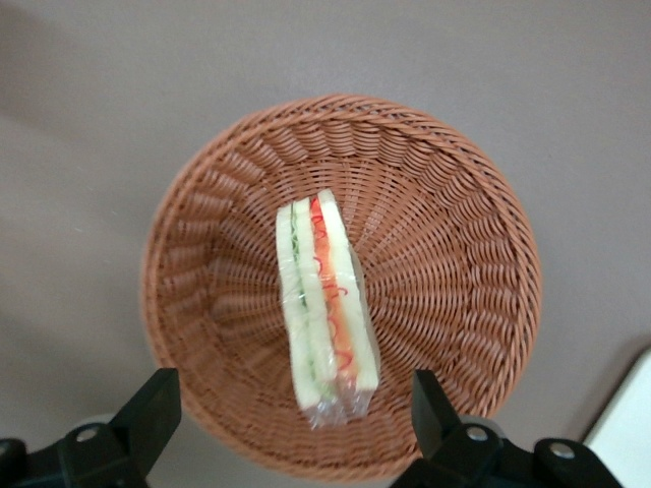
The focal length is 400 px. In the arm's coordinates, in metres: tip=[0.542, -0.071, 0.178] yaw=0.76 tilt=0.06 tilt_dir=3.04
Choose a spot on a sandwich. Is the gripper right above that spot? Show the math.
Sandwich: pixel (320, 306)
Where the gripper would land: (311, 321)
Gap right in the image ≈ 0.005 m
Gap up in the image ≈ 0.007 m
Image right, in the arm's axes = (cos(yaw), sin(yaw)) = (cos(0.76), sin(0.76)) = (0.725, 0.689)
Image up, in the arm's axes = (-sin(yaw), cos(yaw)) = (-0.689, 0.725)
Move = gap right · image right + gap up · image up = 0.005 · (0.725, 0.689) + 0.007 · (-0.689, 0.725) = (-0.001, 0.009) m
New position = tip + move = (0.542, -0.071) + (-0.001, 0.009) = (0.541, -0.062) m
Distance to move = √((-0.001)² + 0.009²) = 0.009 m
Lined up (within 0.02 m)? 0.009 < 0.02, so yes
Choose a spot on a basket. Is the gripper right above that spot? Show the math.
Basket: pixel (458, 276)
Where the gripper would land: (311, 321)
Gap right in the image ≈ 0.113 m
Gap up in the image ≈ 0.010 m
Image right, in the arm's axes = (cos(yaw), sin(yaw)) = (cos(0.76), sin(0.76)) = (0.725, 0.689)
Image up, in the arm's axes = (-sin(yaw), cos(yaw)) = (-0.689, 0.725)
Move = gap right · image right + gap up · image up = 0.113 · (0.725, 0.689) + 0.010 · (-0.689, 0.725) = (0.075, 0.085) m
New position = tip + move = (0.542, -0.071) + (0.075, 0.085) = (0.617, 0.014) m
Distance to move = √(0.075² + 0.085²) = 0.113 m
Lined up (within 0.02 m)? 0.113 ≥ 0.02, so no
